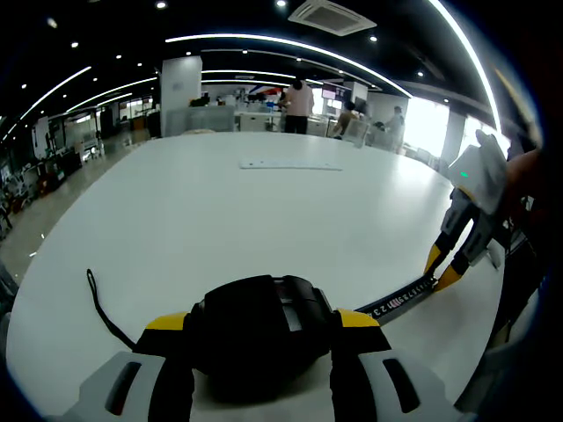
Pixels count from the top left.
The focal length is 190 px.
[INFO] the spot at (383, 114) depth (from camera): 4348mm.
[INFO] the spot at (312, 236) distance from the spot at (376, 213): 174mm.
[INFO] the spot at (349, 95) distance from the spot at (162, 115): 4723mm.
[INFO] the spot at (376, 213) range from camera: 328mm.
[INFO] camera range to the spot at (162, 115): 3919mm.
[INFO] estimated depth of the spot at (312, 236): 252mm.
